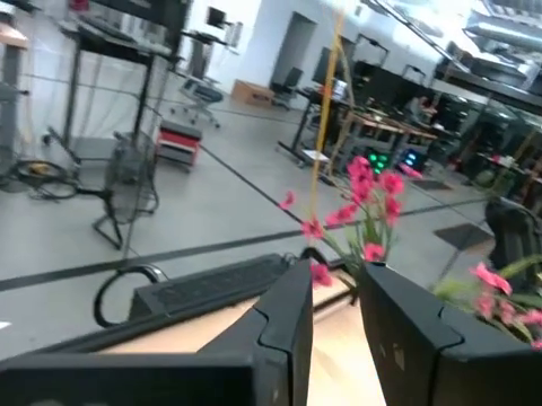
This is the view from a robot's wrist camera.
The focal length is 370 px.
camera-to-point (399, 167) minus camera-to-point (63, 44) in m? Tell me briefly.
2.32 m farther.
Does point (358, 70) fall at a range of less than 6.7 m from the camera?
yep
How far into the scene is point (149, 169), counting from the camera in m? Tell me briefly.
It's roughly 2.39 m from the lens.
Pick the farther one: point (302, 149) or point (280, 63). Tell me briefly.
Point (280, 63), I'd say.
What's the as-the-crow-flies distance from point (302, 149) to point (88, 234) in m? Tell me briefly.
My estimate is 2.84 m.
